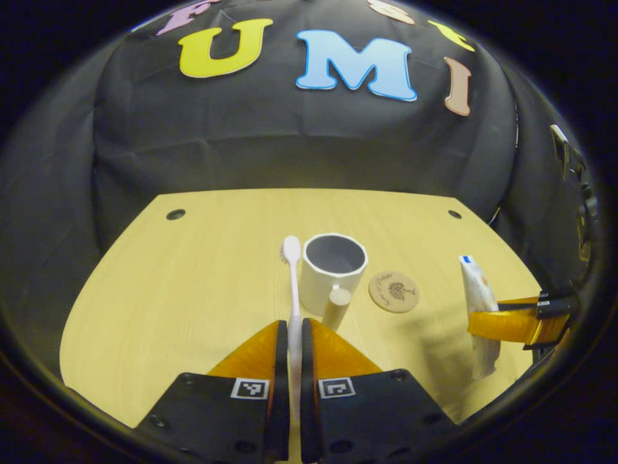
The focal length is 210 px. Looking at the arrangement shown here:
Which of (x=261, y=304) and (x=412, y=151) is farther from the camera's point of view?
(x=412, y=151)

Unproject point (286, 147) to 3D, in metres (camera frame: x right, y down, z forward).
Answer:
(-0.059, -0.264, 0.524)

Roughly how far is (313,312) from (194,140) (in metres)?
0.589

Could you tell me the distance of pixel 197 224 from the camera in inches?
18.66

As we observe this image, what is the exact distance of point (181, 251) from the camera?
0.389m

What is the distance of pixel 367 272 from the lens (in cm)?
37.0

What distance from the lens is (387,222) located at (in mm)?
523

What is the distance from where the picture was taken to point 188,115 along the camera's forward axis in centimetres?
42.8

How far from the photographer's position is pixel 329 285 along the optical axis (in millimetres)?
240

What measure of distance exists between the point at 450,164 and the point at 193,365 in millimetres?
886

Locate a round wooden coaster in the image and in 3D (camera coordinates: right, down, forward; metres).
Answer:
[394,291], at (0.154, 0.119, 0.332)

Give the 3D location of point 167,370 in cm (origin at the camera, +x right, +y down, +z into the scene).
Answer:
(-19.6, 22.8, 17.7)

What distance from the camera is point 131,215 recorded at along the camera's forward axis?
592 mm

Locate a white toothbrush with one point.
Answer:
(293, 283)

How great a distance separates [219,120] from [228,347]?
1.966 ft

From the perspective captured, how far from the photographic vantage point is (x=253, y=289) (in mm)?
327

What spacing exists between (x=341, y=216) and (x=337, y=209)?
0.119 feet

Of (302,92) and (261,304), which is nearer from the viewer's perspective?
(261,304)

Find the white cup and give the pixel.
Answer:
(334, 270)

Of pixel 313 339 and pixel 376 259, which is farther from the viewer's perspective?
pixel 376 259

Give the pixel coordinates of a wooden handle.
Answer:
[337,306]

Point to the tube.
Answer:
(477, 290)

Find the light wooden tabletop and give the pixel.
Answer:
(185, 290)
